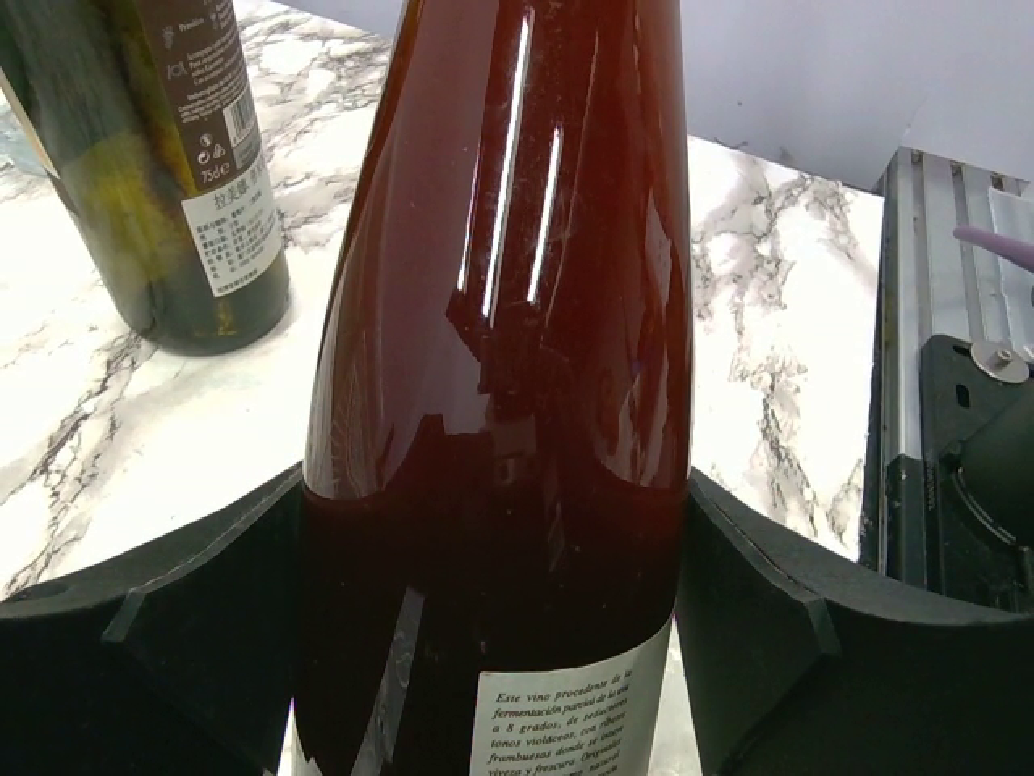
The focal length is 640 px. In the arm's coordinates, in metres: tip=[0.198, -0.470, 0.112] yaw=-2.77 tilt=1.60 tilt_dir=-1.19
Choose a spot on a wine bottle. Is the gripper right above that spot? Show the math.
Wine bottle: at (503, 324)
Where the gripper would land: (493, 476)
Error right in the picture ≈ -0.004 m
Error up in the picture ≈ -0.019 m (as if seen from straight overhead; perspective puts the point's pixel above the landing spot)
Picture right, in the arm's axes = (cos(yaw), sin(yaw)) = (cos(-2.77), sin(-2.77)) = (-0.932, -0.363)
Picture up, in the arm's axes = (-sin(yaw), cos(yaw)) = (0.363, -0.932)
Move = error right · picture right + error up · picture up = -0.004 · (-0.932, -0.363) + (-0.019) · (0.363, -0.932) = (-0.003, 0.019) m
Target = tip + move = (0.198, -0.470) + (-0.003, 0.019) = (0.195, -0.451) m
Distance to move = √((-0.003)² + 0.019²) = 0.019 m
Lined up (within 0.02 m)? 0.019 < 0.02, so yes
